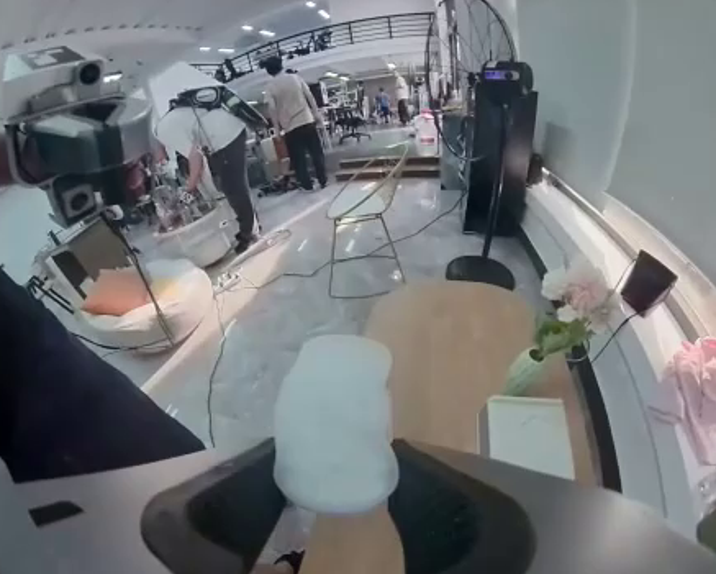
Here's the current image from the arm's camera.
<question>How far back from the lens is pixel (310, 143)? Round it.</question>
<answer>Approximately 297 cm.</answer>
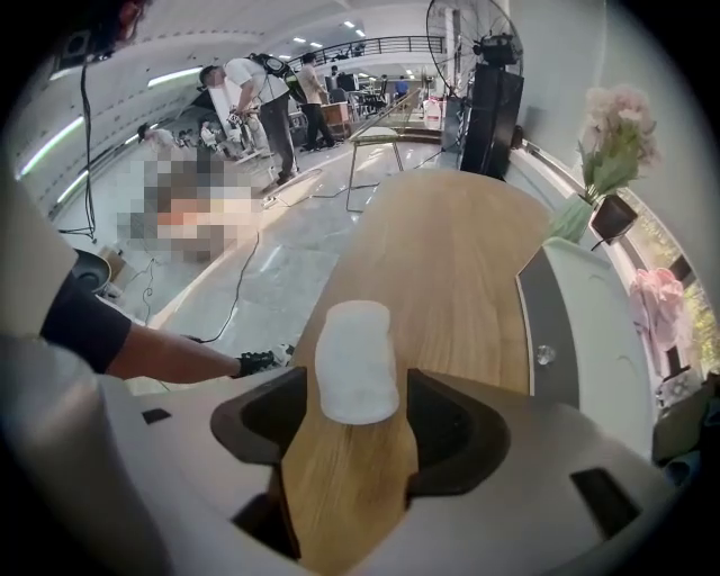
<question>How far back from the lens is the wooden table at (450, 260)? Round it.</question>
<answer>Approximately 23 cm.</answer>
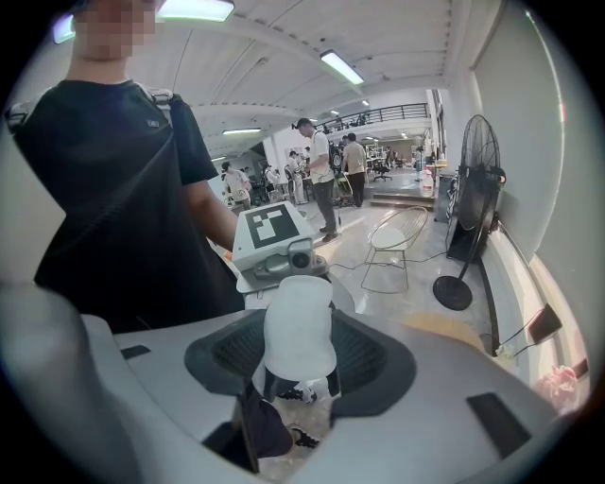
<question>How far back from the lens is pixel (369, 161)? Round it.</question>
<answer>Approximately 426 cm.</answer>
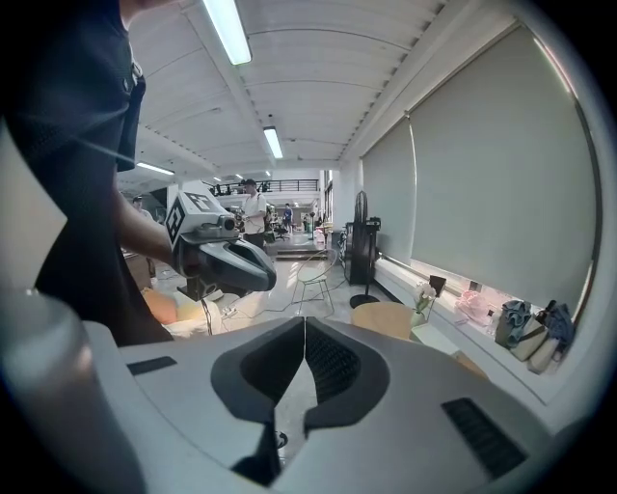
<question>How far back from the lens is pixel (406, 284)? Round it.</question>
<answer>Approximately 154 cm.</answer>
